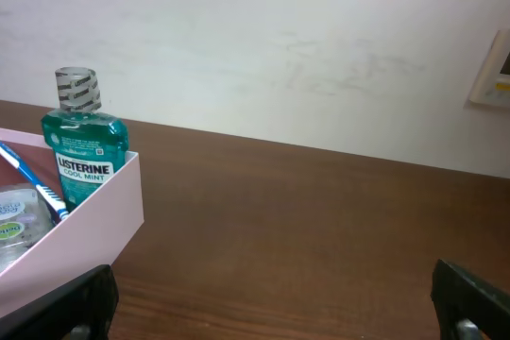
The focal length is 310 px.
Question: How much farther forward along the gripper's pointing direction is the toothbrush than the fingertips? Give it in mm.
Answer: 232 mm.

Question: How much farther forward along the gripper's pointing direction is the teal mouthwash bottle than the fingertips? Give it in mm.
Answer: 192 mm.

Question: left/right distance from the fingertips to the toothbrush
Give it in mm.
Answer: Left by 280 mm.

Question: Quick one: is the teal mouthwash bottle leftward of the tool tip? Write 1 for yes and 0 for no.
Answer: 1

